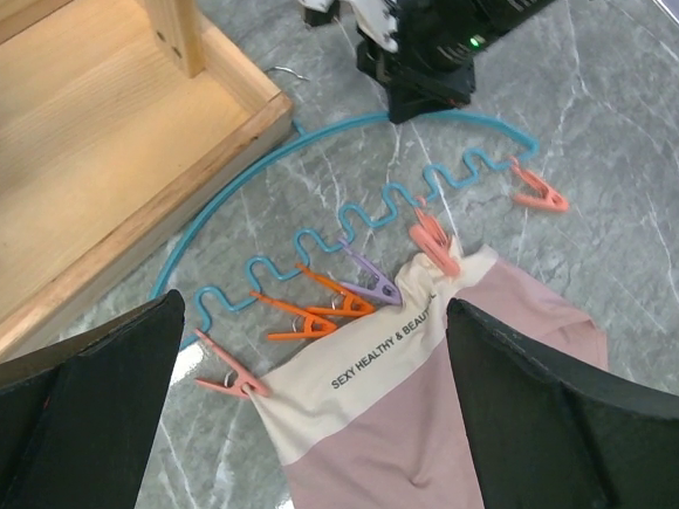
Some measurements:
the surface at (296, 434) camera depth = 14.5 in
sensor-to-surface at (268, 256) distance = 15.6 in
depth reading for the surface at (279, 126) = 15.2 in
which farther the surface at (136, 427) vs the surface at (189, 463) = The surface at (189, 463)
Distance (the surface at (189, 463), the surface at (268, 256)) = 6.9 in
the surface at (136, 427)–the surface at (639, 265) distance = 20.1 in
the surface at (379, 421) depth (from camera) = 15.0 in
